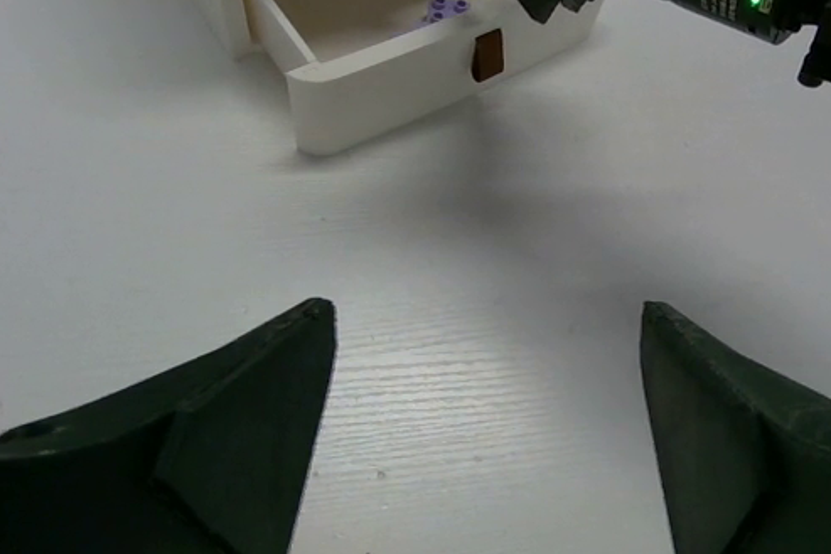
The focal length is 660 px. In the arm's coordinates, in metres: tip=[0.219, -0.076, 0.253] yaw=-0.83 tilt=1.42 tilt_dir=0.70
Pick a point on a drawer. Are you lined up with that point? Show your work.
Drawer: pixel (339, 27)
Spot straight below the gripper: (397, 493)
Offset right in the image ≈ -0.072 m
Offset up in the image ≈ 0.321 m
Image right, in the arm's axes = (cos(yaw), sin(yaw)) = (cos(-0.83), sin(-0.83)) = (0.675, -0.738)
Image up, in the arm's axes = (-sin(yaw), cos(yaw)) = (0.738, 0.675)
Move = offset right · image right + offset up · image up = -0.072 · (0.675, -0.738) + 0.321 · (0.738, 0.675) = (0.188, 0.270) m
Goal = tip + move = (0.219, -0.076) + (0.188, 0.270) = (0.407, 0.194) m
Length of the move = √(0.188² + 0.270²) = 0.329 m
Lined up (within 0.02 m)? 0.329 ≥ 0.02, so no
